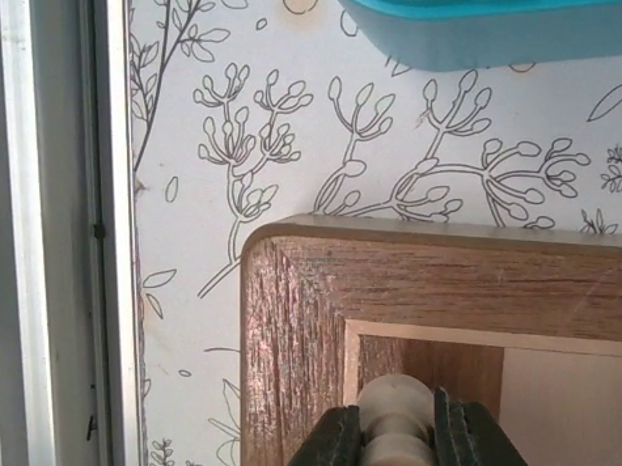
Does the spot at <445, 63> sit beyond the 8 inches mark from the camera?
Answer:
Nope.
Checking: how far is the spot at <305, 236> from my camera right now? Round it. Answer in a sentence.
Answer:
The distance from the camera to the spot at <305, 236> is 0.12 metres.
